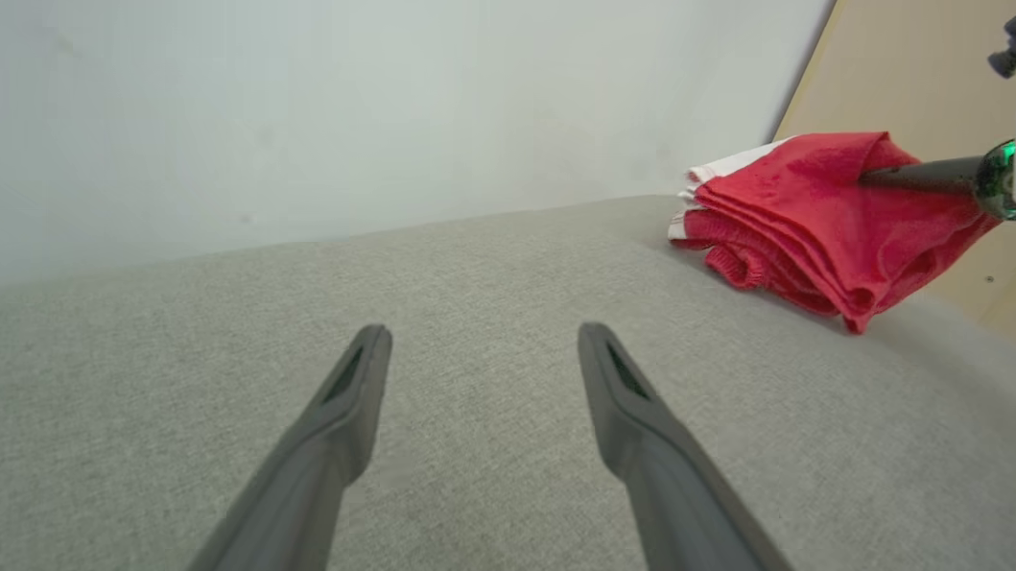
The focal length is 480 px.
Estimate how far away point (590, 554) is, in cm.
13.6
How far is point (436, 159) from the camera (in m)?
0.645
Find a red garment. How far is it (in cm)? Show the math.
Location: (828, 240)
Opposite edges: (748, 165), (914, 290)
Apparent span = sqrt((914 - 748)**2 + (290 - 165)**2) = 208 px
Real span ~ 13.5 cm
Depth = focal length * real span / apparent span = 480 * 13.5 / 208 = 31.2 cm
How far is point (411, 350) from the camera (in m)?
0.207
